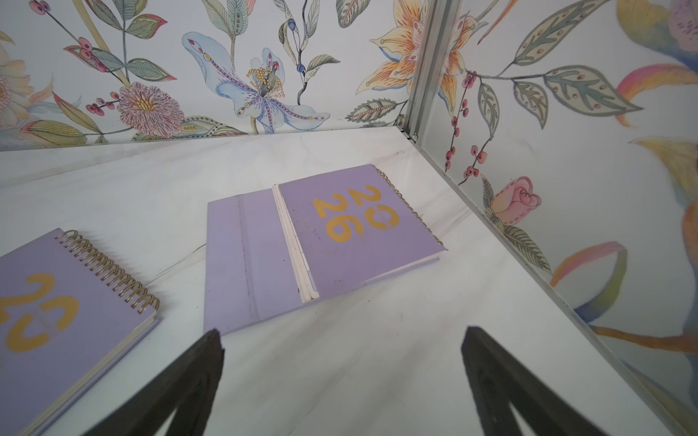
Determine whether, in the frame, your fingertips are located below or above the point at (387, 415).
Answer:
above
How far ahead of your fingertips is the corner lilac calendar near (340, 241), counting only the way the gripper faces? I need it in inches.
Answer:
5.4 in
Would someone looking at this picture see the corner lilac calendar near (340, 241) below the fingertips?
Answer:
no
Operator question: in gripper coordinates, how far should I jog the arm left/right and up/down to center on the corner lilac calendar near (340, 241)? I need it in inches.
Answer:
0.1 in left, then 1.8 in down
